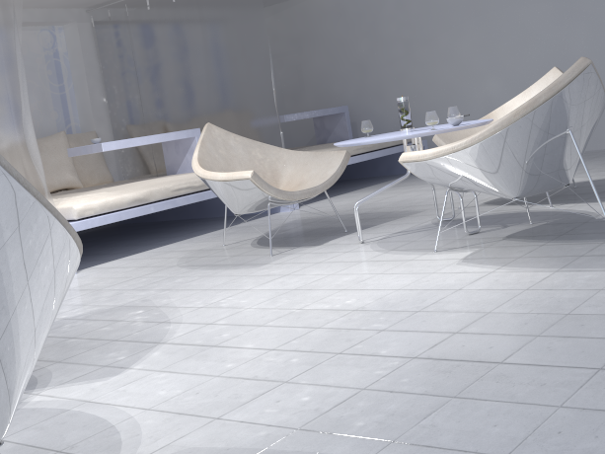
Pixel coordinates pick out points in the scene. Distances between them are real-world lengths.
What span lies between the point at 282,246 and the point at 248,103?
87.5 inches

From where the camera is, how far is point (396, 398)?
2134mm

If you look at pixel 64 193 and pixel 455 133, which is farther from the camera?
pixel 64 193

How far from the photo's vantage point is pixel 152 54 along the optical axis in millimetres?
7374

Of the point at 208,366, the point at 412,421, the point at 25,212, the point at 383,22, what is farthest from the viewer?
the point at 383,22

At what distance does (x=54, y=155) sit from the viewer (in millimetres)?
7273

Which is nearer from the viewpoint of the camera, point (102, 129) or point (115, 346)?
point (115, 346)

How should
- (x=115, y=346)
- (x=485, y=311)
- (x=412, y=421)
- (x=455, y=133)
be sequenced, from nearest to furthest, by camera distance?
(x=412, y=421) < (x=485, y=311) < (x=115, y=346) < (x=455, y=133)

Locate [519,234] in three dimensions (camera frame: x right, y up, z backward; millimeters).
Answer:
(1005, -31, -4157)

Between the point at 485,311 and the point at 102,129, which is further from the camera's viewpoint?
the point at 102,129

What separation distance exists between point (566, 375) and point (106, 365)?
1456mm

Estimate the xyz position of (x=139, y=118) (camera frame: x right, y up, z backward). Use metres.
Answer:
(-1.44, 0.95, -7.61)

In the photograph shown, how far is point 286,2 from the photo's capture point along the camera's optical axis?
9.58 m

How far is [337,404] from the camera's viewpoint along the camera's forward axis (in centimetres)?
215

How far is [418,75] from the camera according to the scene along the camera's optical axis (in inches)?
347

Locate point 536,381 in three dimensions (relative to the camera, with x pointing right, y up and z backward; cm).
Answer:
(54, -36, -211)

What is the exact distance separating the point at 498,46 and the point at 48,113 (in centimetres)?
420

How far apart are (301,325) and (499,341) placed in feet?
2.50

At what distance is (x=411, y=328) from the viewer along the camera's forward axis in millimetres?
2760

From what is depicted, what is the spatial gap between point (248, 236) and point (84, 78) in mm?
3031

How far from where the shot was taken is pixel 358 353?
2559mm

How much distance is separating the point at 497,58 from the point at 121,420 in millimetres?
6786

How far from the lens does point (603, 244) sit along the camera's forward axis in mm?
3626
